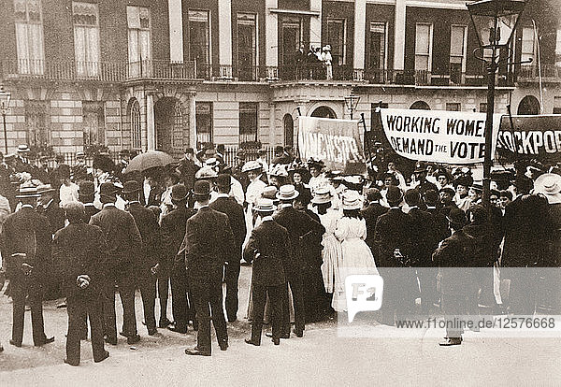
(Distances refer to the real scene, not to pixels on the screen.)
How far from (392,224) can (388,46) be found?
15347mm

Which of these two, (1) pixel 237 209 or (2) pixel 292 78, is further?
(2) pixel 292 78

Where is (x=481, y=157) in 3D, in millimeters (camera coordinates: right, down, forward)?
(2896, -520, 7742)

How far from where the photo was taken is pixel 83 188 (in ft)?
21.2

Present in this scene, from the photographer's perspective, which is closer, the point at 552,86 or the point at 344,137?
the point at 344,137

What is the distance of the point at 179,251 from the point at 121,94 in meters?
16.7

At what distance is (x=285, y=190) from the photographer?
22.1 ft

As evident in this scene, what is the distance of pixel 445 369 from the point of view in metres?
5.73

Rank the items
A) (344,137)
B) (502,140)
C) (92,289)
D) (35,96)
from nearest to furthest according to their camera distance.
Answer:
1. (92,289)
2. (502,140)
3. (344,137)
4. (35,96)

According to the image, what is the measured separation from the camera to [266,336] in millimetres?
6773

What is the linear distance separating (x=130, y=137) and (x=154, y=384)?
17.6m

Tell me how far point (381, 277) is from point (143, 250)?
3.10m

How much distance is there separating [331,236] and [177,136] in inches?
619

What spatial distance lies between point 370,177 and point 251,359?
623cm

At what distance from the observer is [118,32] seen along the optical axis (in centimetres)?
2138

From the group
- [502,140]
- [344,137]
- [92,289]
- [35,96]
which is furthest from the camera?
[35,96]

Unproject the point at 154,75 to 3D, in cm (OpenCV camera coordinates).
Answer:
(-504, -474, 2147)

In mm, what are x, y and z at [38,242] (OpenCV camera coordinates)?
(-2976, 604, 6602)

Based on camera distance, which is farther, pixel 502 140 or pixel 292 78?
pixel 292 78

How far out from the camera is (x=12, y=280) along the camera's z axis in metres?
6.27

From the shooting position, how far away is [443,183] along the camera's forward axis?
10.3 meters

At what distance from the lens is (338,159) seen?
10.4 meters

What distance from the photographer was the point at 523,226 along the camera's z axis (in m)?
7.10
